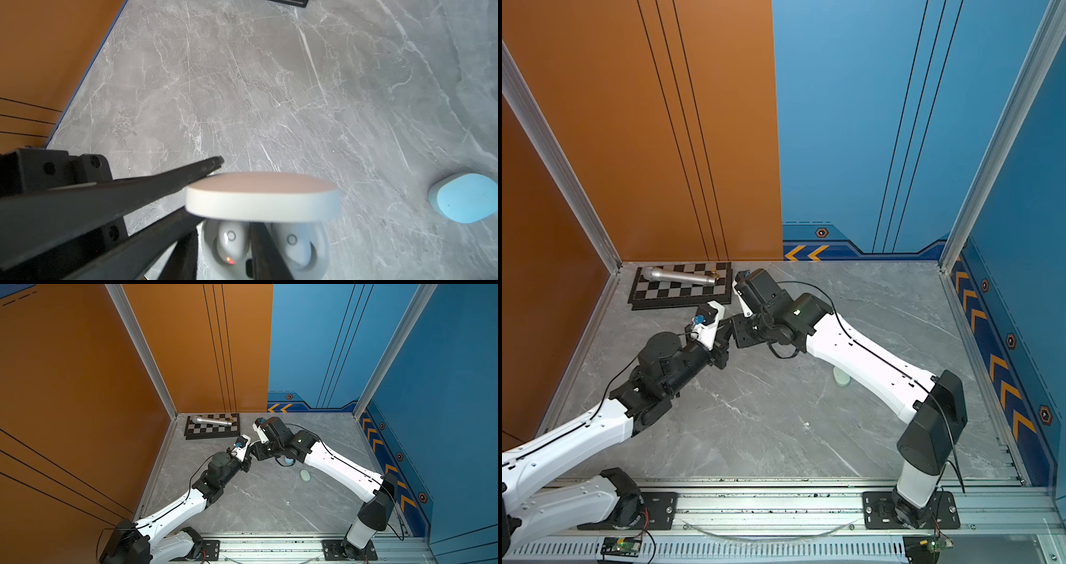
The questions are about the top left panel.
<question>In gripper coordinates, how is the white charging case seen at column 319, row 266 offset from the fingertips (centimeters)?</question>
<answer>right by 3.9 centimetres, down by 0.4 centimetres and back by 1.2 centimetres</answer>
